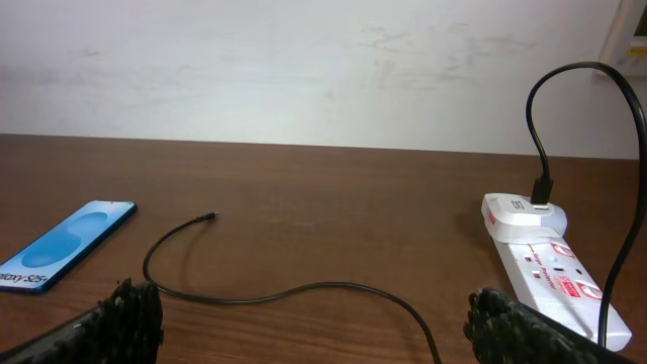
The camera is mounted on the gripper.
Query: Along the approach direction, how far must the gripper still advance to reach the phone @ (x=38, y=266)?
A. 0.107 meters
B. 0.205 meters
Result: B
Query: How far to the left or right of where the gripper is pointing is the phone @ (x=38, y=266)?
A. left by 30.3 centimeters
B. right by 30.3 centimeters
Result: A
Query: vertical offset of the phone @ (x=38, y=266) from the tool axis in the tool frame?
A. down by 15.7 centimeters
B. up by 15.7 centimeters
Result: A
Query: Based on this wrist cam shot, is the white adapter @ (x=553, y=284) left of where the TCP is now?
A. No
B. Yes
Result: A
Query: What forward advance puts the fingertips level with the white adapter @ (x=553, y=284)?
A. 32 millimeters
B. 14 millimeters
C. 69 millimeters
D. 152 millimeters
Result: D
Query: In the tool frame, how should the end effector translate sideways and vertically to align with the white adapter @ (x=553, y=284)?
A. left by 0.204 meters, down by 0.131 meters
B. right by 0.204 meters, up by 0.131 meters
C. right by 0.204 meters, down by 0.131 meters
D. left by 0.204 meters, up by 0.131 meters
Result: C
